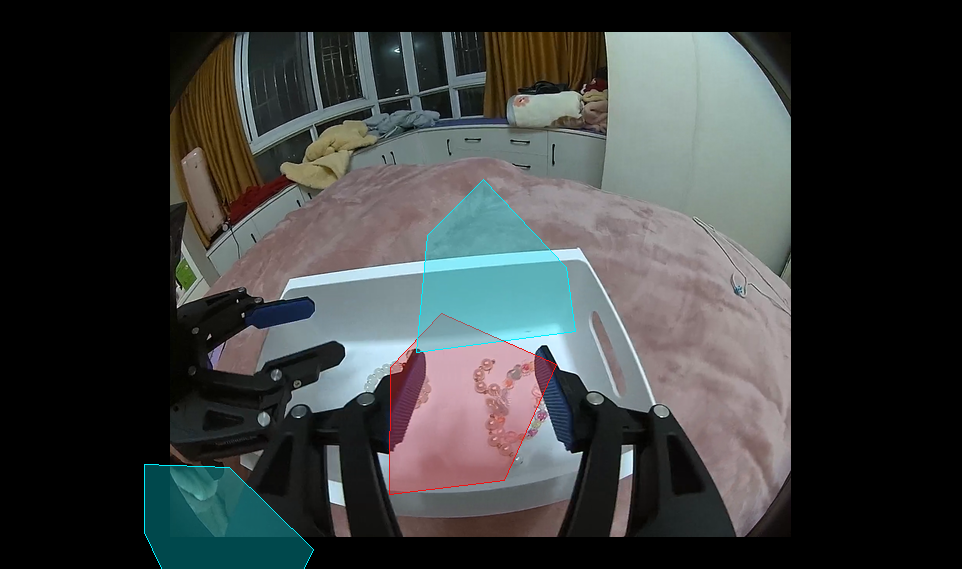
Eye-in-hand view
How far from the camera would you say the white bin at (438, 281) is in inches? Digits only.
7.7
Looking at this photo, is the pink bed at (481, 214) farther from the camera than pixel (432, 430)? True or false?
true
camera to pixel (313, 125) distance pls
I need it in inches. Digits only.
49.2
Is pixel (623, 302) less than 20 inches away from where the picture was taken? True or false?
true
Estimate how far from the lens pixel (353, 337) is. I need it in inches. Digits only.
9.5
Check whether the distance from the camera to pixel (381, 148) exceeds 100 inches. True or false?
false
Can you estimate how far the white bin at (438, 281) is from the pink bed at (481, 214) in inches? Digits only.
10.5
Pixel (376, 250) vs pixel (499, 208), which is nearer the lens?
pixel (376, 250)
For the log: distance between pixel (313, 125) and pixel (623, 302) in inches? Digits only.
91.2
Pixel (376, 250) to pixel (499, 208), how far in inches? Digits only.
9.4
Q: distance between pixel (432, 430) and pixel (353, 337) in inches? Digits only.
5.3
